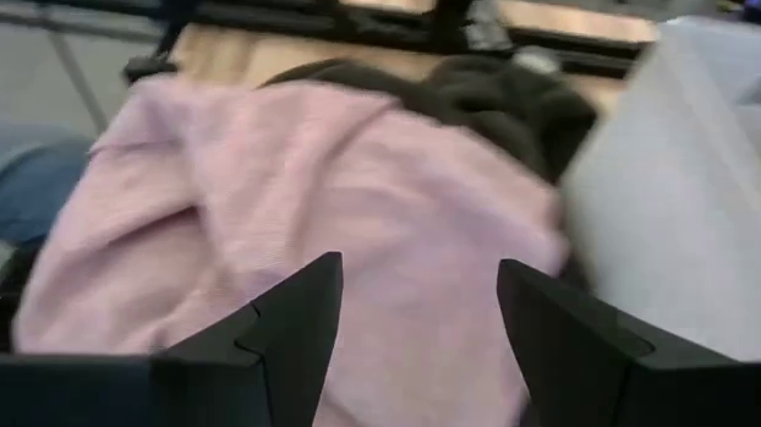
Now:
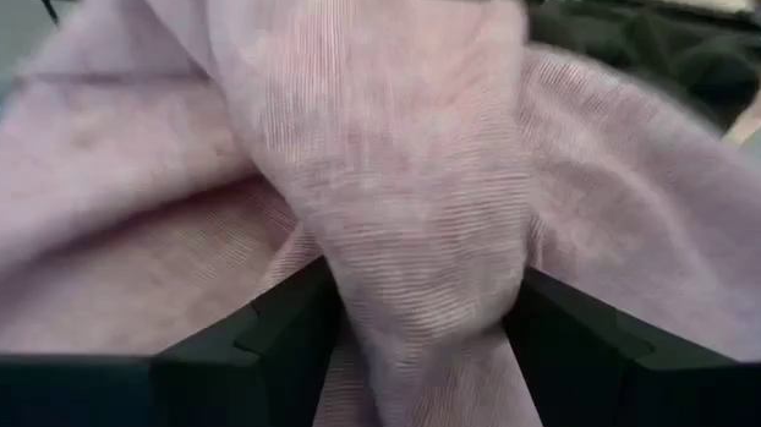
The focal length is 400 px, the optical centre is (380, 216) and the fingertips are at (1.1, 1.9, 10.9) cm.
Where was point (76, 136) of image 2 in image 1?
[126, 183]
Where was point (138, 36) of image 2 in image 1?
[153, 124]
